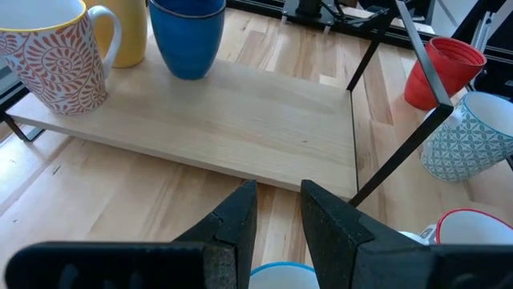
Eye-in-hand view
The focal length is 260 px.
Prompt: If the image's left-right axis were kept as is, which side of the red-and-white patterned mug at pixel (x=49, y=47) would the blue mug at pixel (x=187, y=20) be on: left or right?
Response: Right

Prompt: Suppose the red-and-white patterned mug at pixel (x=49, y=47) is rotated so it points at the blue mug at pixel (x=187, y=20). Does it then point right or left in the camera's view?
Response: Right

